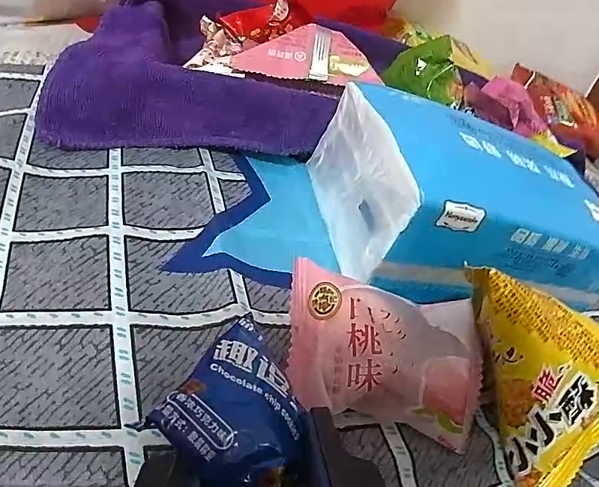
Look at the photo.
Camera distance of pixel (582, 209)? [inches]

7.7 in

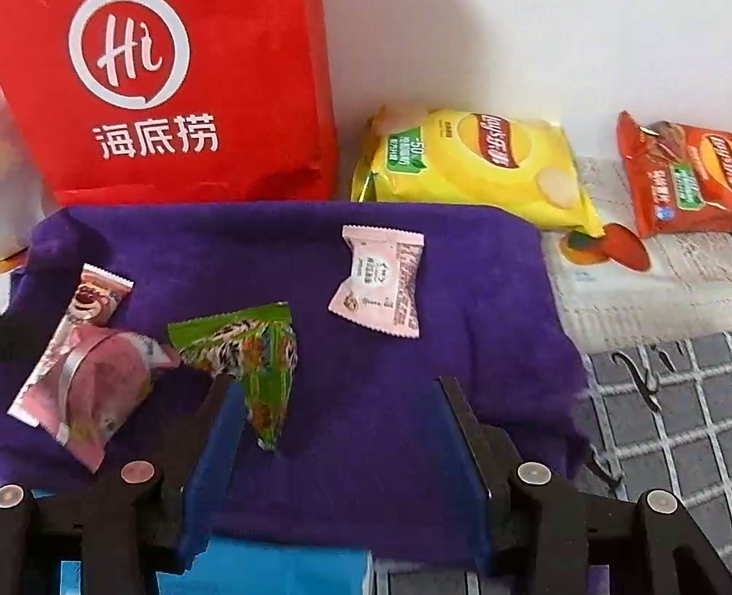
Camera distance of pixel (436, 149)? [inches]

12.2 in

